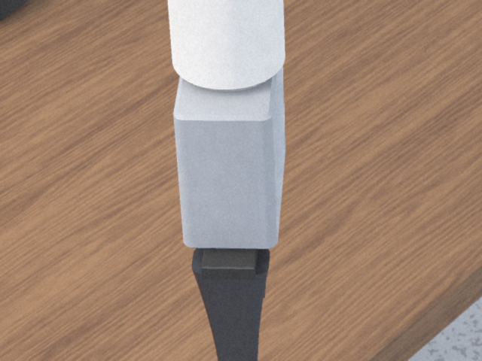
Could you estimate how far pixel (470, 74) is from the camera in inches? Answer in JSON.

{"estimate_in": 42.3}

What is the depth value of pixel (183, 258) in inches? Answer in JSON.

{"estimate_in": 37.0}

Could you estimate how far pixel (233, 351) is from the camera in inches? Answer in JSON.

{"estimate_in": 27.0}

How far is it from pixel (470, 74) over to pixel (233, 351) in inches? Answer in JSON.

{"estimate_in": 17.2}

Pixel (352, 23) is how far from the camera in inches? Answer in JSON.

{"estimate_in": 43.9}

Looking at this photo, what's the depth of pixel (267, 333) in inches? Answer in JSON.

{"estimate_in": 35.3}

